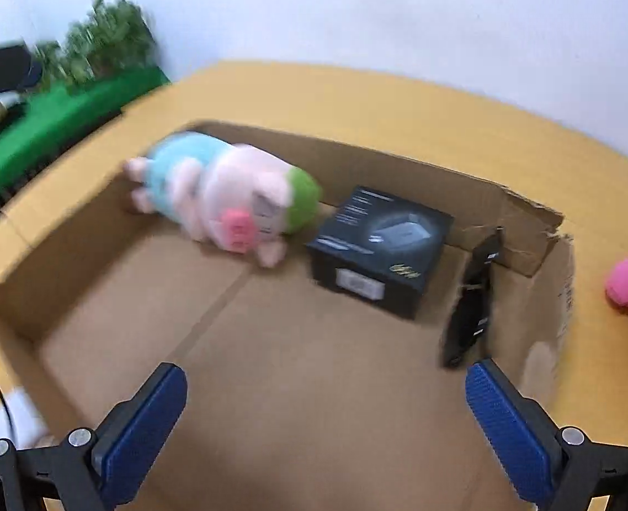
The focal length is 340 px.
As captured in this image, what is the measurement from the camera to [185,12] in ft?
2.692

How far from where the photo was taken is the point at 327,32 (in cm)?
70.4

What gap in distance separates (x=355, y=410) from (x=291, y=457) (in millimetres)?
57

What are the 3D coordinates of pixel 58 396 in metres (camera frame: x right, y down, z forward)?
(-0.230, 0.124, 0.219)

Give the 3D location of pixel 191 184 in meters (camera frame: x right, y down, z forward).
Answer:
(-0.110, -0.064, 0.285)

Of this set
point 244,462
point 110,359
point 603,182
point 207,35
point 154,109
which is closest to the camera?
point 244,462

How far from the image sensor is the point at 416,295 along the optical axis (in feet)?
0.774

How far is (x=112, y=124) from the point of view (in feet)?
2.142

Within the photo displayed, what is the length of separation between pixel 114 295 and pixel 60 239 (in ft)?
0.276

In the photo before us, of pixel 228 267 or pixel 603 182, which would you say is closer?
pixel 228 267

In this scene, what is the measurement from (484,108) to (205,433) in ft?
2.336

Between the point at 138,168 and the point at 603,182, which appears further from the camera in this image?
the point at 603,182

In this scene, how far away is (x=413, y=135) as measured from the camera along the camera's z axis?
19.33 inches

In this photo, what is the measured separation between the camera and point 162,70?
1050 millimetres

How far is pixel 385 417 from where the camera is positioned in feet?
0.709

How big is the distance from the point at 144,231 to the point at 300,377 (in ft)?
0.832

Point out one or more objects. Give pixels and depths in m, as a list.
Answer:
- plant (103, 43): 0.808 m
- black charger box (379, 248): 0.261 m
- yellow wooden table (379, 96): 0.608 m
- open cardboard box (65, 235): 0.278 m

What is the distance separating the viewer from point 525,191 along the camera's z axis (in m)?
0.392
